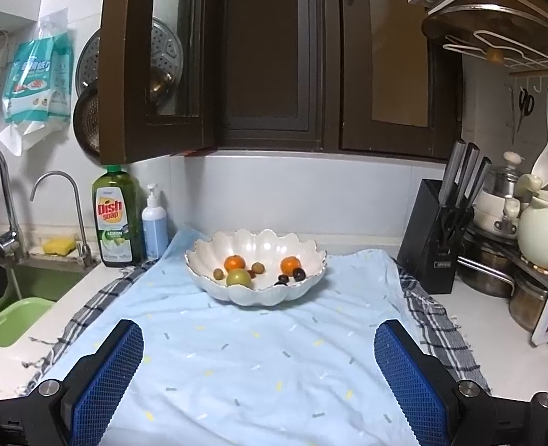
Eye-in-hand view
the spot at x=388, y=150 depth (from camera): 30 inches
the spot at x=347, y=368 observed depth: 16 inches
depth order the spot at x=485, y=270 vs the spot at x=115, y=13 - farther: the spot at x=485, y=270
